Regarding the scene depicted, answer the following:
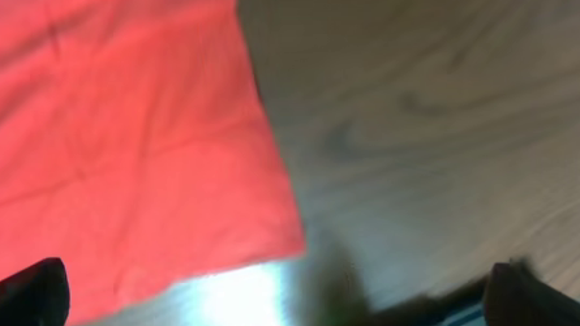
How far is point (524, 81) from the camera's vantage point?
0.38m

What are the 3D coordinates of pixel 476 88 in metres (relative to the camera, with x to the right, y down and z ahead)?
(0.167, -0.067, 0.380)

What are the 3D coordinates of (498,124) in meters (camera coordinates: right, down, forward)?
(0.190, -0.035, 0.389)

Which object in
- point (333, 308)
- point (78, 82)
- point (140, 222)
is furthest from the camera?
point (333, 308)

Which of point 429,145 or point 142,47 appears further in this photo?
point 429,145

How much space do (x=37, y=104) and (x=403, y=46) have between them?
1.029 feet

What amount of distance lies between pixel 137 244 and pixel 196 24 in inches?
7.79

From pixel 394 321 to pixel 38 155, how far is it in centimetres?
35.7

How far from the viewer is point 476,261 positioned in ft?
1.36

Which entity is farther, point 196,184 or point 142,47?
point 196,184

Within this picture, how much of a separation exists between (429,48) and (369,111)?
0.247ft

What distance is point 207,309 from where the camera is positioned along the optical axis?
1.292ft

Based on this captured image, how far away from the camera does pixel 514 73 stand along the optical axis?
0.38 m

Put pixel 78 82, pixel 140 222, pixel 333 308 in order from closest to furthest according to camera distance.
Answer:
pixel 78 82
pixel 140 222
pixel 333 308

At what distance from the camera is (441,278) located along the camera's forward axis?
414 mm

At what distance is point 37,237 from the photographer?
362 millimetres

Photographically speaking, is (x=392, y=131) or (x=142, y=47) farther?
(x=392, y=131)

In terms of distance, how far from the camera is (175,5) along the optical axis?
1.107ft

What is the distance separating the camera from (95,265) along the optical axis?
1.224 ft

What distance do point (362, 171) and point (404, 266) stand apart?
4.02 inches

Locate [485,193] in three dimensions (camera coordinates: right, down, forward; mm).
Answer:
(182, 28, 401)

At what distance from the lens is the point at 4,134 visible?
341 mm
